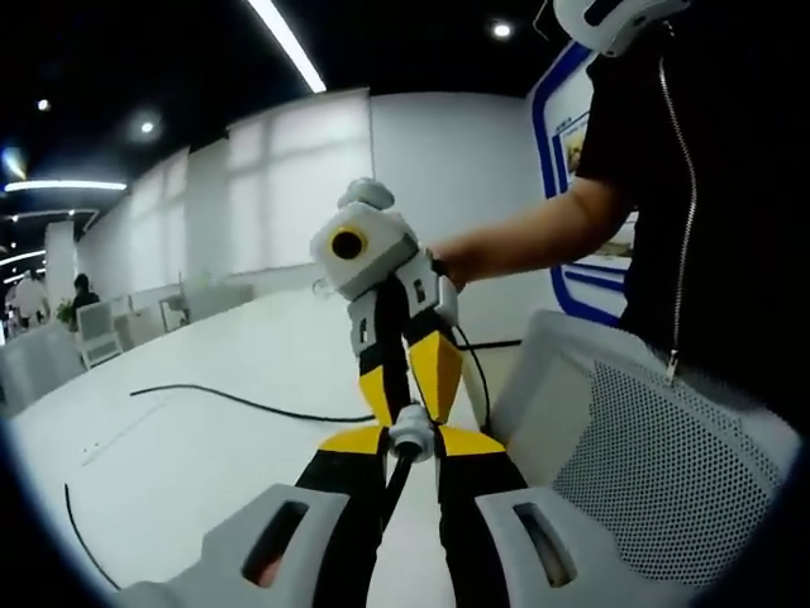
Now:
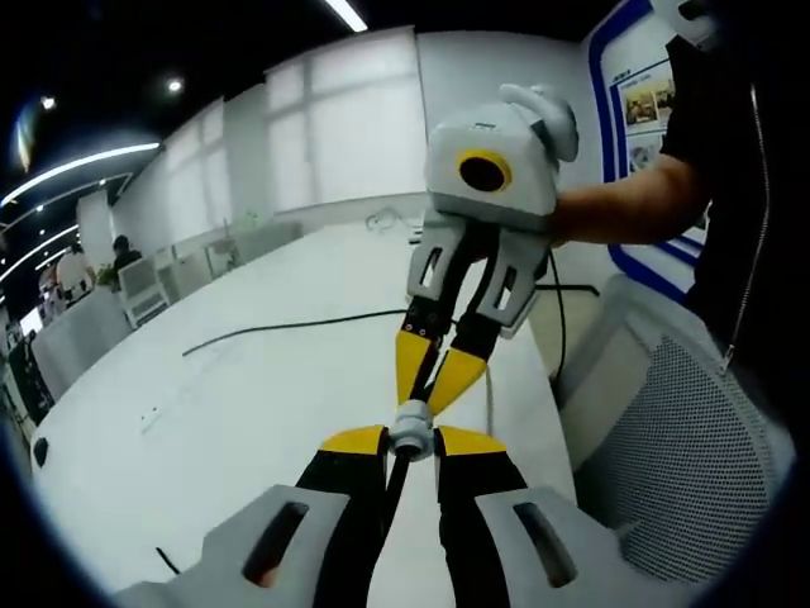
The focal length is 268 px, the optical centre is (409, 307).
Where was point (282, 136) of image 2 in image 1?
[241, 195]
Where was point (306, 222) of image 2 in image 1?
[258, 285]
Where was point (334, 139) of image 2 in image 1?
[288, 203]
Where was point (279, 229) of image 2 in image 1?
[231, 291]
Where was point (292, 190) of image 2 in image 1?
[246, 252]
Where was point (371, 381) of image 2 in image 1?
[298, 436]
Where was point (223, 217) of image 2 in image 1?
[179, 273]
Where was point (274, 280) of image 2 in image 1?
[219, 340]
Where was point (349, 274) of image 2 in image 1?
[291, 336]
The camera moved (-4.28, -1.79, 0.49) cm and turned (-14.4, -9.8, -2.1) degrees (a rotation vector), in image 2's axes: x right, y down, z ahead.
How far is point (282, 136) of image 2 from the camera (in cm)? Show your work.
Same point in image 1: (241, 195)
Lens distortion: too large to triangulate
Estimated depth ≈ 212.9 cm
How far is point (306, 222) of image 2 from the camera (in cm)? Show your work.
Same point in image 1: (258, 285)
Lens distortion: too large to triangulate
Estimated depth ≈ 250.5 cm
